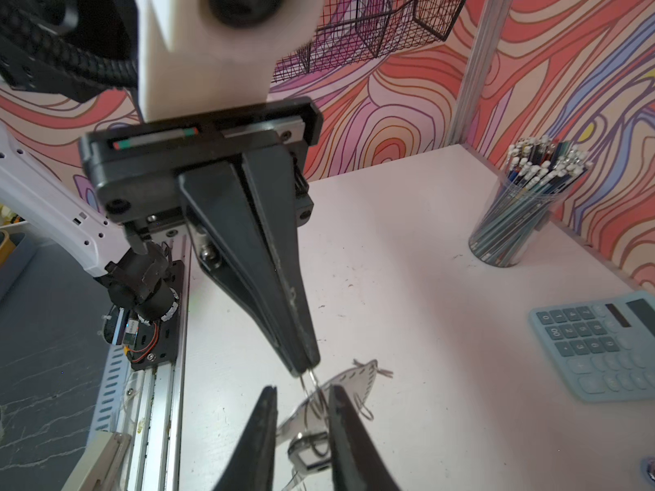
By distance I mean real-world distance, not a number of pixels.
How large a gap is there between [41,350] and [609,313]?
2.928ft

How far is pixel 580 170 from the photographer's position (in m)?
0.377

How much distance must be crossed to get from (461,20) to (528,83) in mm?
185

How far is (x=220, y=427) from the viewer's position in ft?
1.186

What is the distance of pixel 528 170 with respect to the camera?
1.284 feet

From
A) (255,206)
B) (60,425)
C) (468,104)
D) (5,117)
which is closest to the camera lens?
(255,206)

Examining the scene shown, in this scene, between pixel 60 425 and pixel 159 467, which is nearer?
pixel 159 467

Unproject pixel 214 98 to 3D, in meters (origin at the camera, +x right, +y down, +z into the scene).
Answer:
(-0.048, -0.058, 0.112)

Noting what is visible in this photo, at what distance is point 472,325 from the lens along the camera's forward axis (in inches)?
17.70

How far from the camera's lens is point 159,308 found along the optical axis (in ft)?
1.430

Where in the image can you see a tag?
(308,457)

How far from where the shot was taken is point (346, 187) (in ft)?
2.226

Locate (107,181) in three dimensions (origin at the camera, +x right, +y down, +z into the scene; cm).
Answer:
(-7.8, -2.1, 8.9)

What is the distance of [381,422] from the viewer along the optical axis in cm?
36.6

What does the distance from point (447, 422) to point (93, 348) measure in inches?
21.82

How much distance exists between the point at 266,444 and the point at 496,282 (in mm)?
520

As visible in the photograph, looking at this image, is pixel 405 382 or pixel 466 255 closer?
pixel 405 382

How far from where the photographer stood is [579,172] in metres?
0.376
